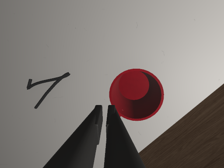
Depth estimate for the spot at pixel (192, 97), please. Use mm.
Close to 219 millimetres.
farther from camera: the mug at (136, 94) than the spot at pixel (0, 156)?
no
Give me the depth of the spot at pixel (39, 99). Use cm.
I'd say 28.1 centimetres.
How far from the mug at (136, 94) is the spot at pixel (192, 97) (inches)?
They're about 4.3 inches apart.
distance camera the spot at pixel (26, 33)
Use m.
Estimated at 0.262 metres.
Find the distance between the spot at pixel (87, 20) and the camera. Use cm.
23.4 centimetres from the camera.
